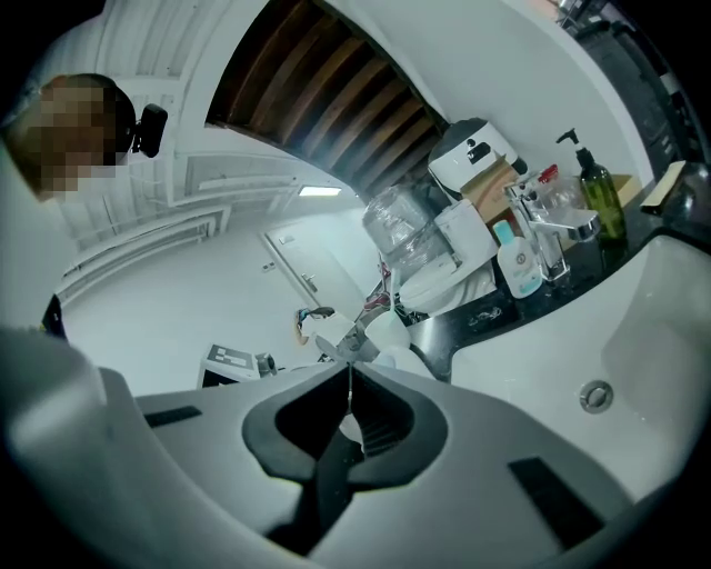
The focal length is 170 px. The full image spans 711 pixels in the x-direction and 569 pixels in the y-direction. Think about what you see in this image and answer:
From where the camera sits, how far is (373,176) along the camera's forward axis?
1876mm

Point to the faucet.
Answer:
[556, 232]

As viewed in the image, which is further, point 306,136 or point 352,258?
point 352,258

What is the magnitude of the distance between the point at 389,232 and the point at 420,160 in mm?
1318

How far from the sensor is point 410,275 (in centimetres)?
134.9

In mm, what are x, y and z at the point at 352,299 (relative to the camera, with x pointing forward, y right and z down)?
(2956, -11, 331)

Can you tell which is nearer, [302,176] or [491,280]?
[491,280]

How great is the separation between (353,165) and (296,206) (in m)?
1.885

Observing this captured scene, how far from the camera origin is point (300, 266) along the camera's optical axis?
256.9cm

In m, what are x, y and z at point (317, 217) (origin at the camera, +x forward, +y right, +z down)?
(3.475, -0.783, -1.379)

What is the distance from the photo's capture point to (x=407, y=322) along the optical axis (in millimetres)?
1320

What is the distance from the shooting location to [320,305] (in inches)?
96.94

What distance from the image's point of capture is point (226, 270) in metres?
1.761

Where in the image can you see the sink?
(622, 345)

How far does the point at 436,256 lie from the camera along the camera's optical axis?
3.980 feet

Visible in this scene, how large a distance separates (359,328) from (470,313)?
1.260 m

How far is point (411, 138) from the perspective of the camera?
1481 mm

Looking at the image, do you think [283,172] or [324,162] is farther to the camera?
[283,172]

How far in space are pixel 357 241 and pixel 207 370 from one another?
4.013 meters
